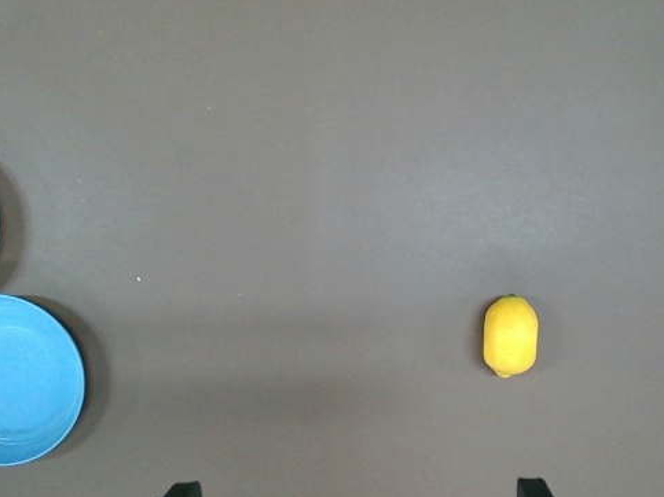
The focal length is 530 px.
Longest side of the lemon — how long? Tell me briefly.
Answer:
About 8.6 centimeters, I think.
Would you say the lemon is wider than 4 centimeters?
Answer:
yes
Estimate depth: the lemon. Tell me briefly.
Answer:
Close to 56.6 centimeters.
